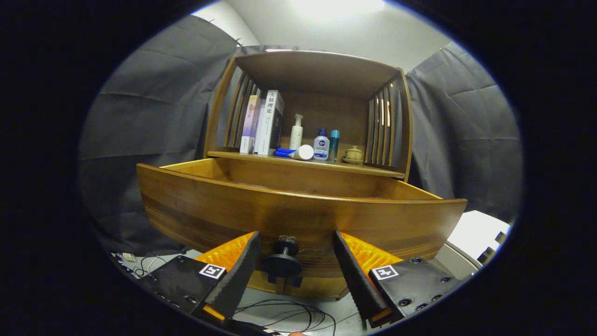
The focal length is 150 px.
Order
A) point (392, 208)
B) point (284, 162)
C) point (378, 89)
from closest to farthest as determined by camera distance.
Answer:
point (392, 208) < point (284, 162) < point (378, 89)

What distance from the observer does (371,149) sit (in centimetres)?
63.3

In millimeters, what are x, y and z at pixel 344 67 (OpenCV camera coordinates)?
(148, -426, 393)

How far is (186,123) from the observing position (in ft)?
2.253

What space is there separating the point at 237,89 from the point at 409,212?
602mm

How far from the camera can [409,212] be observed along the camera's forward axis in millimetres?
138

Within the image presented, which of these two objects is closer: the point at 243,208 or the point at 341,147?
the point at 243,208

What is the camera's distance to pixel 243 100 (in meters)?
0.490

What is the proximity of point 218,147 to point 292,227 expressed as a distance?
0.403 metres

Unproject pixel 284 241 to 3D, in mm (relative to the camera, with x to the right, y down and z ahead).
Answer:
(-19, 77, 138)

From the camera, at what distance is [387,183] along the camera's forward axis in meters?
0.378

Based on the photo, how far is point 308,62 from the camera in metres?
0.384

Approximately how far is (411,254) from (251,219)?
22.9 centimetres

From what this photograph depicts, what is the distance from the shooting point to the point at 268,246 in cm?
14.8

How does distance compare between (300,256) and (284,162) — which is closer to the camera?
(300,256)

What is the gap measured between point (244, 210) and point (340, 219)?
96 mm

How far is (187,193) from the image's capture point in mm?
140

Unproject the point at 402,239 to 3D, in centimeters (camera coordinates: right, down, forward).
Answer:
(12.6, 9.4, 14.5)

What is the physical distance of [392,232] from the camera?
143 mm

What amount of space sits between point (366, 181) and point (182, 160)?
0.944 metres

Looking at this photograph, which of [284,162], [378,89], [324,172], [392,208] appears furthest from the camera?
[378,89]

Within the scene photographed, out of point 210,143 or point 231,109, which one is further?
point 231,109

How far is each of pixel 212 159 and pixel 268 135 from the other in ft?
0.697
